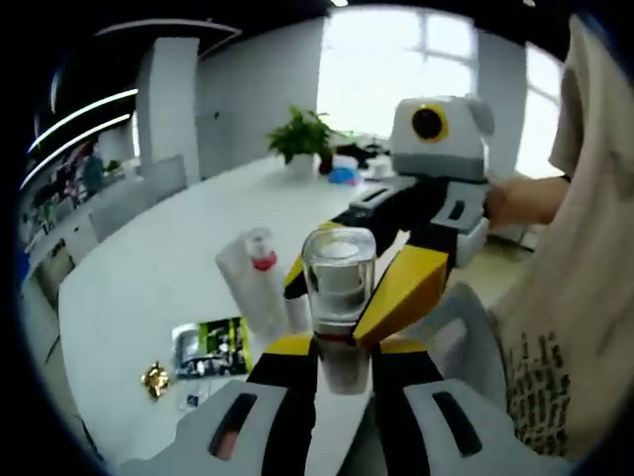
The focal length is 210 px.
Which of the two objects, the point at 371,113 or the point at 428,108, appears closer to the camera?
the point at 428,108

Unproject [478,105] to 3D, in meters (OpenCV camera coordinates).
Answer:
(0.109, -0.106, 0.107)

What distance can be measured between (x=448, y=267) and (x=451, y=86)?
2.422 meters

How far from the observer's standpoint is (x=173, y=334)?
0.935 feet

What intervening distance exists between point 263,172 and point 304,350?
1.234m

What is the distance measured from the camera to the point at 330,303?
0.253 feet

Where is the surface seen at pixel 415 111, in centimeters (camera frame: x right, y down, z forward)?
(5.6, -9.4, 12.1)

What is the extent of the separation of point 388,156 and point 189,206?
1214 mm

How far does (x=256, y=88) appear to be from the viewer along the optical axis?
80.12 inches

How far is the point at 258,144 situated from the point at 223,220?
7.615ft

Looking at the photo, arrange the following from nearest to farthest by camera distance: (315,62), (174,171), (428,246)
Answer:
1. (428,246)
2. (174,171)
3. (315,62)

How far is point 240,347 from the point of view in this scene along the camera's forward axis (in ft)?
0.967

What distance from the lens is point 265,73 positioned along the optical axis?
6.245 feet

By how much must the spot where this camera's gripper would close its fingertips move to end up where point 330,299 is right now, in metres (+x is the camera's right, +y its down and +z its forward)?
(0.000, -0.030, -0.048)

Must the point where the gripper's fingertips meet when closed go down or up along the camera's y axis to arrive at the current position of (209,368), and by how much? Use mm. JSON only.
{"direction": "down", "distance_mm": 151}

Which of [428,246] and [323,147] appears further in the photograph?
[323,147]

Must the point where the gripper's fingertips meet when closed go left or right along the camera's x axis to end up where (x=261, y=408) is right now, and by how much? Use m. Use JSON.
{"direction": "left", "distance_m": 0.021}

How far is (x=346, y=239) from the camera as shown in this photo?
0.259 ft

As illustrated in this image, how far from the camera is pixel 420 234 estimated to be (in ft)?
0.312

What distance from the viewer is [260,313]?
293 millimetres

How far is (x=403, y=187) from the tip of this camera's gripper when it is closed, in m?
0.106

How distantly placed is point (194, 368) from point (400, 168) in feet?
1.316

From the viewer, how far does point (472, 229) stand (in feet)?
0.304

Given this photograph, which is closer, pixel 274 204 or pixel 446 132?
pixel 446 132

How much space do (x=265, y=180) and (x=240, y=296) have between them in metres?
0.879

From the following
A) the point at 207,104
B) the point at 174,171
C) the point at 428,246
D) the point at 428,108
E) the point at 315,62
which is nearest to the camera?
the point at 428,246

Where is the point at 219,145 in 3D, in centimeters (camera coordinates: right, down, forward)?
(-178.2, -149.2, 257.2)
